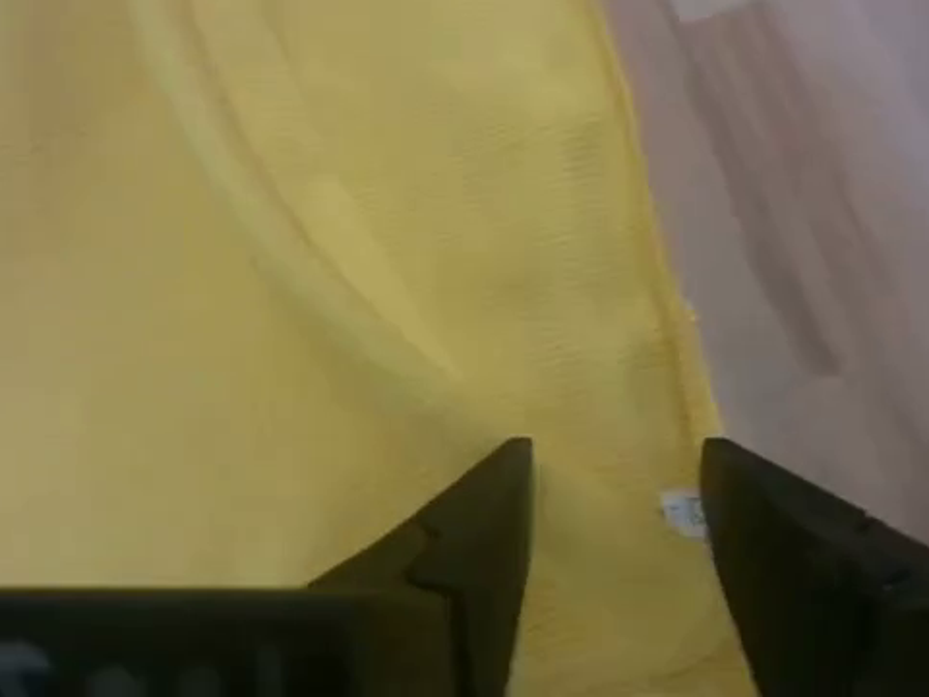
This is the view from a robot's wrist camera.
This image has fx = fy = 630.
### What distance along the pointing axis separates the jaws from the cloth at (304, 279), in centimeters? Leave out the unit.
3.7

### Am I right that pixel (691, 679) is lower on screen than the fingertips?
yes

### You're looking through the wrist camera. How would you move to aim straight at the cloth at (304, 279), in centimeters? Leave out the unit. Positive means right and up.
[-6.5, +2.3]

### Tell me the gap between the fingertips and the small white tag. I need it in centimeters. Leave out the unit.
2.4

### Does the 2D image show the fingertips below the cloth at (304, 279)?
yes

